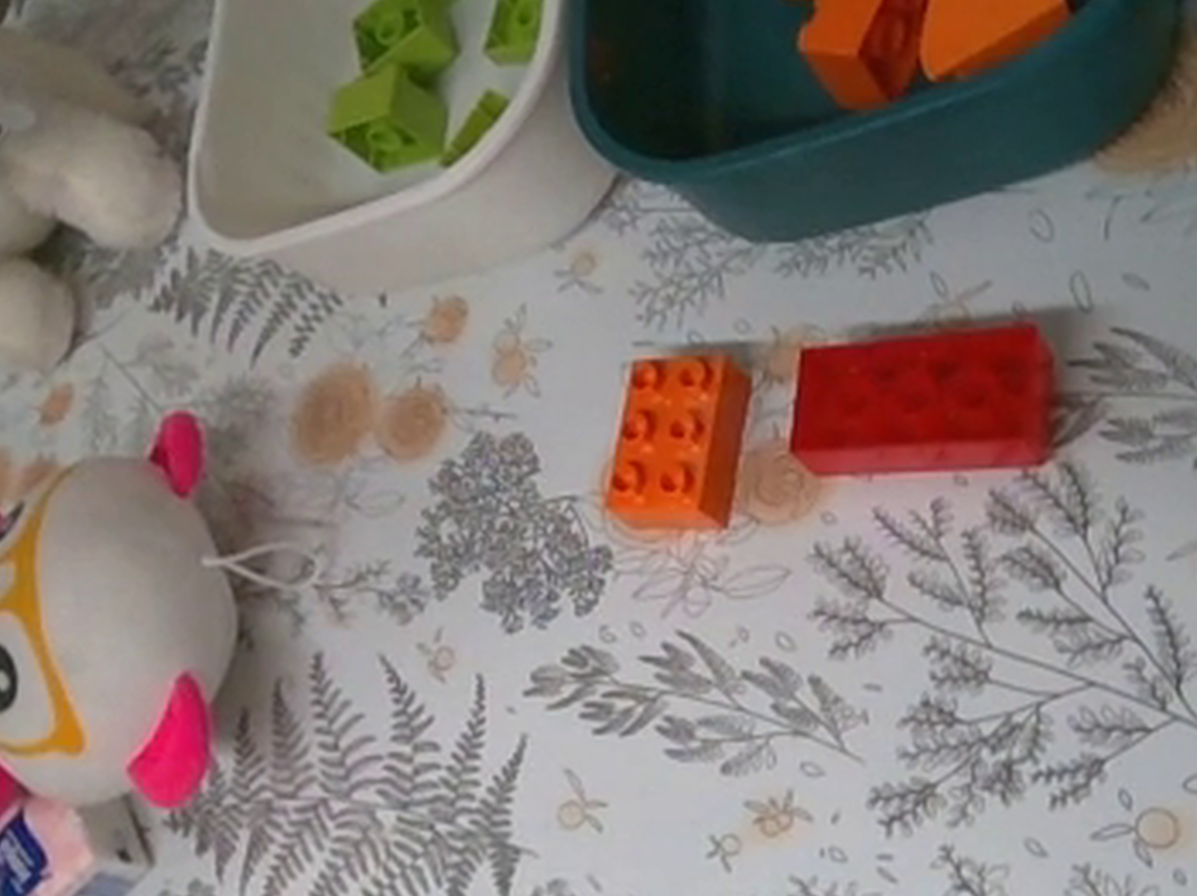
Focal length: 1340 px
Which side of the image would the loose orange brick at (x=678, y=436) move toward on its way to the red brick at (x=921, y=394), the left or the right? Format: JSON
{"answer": "right"}
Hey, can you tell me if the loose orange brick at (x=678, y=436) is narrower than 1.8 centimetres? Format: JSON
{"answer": false}
